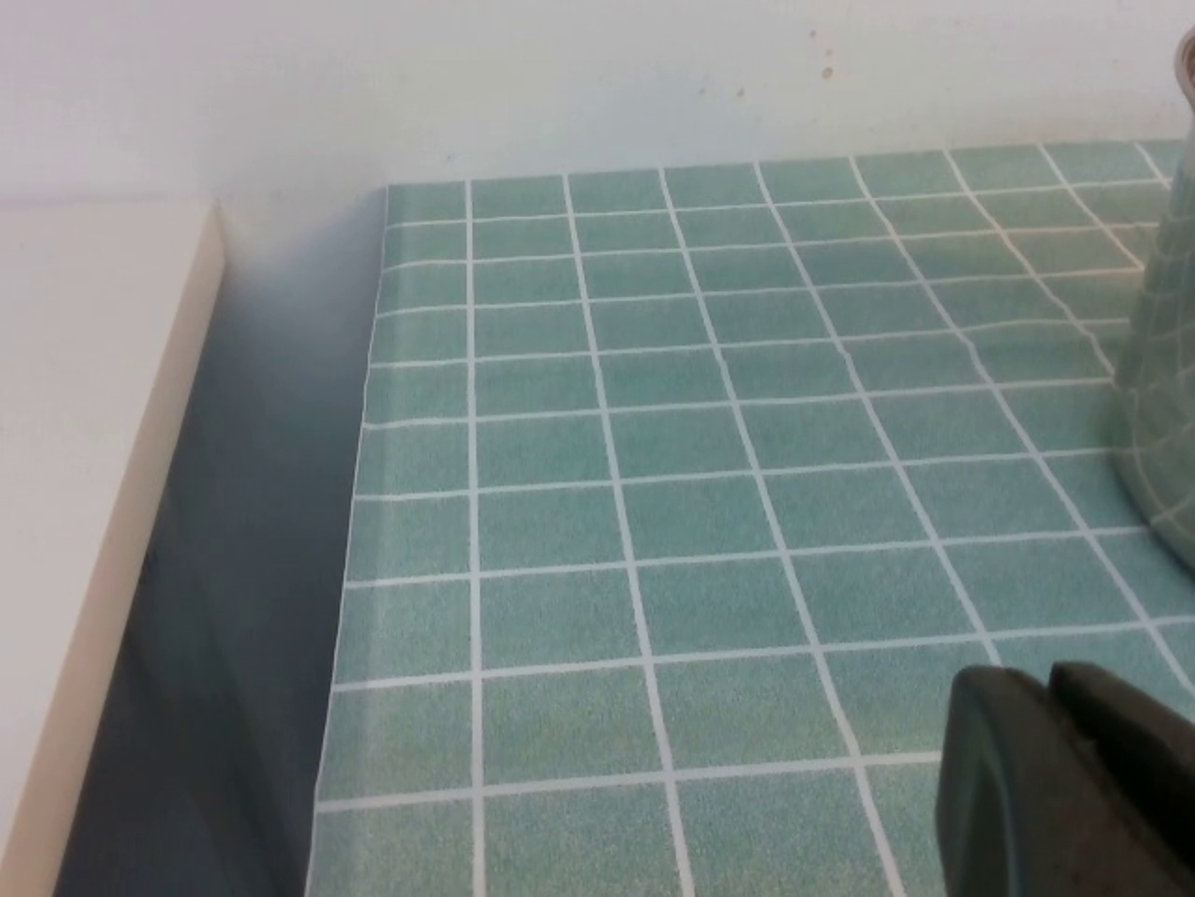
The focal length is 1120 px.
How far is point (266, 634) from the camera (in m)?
0.773
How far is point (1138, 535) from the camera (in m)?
0.370
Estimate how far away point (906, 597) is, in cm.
35.1
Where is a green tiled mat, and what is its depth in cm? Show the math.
Position in the image: (710, 486)
Edges: (354, 520), (1136, 518)
Apparent size = sqrt((1136 - 354)**2 + (520 - 518)**2) = 782 px
Physical size ~ 26.1 cm
Distance = focal length * physical size / apparent size = 1120 * 26.1 / 782 = 37.4 cm
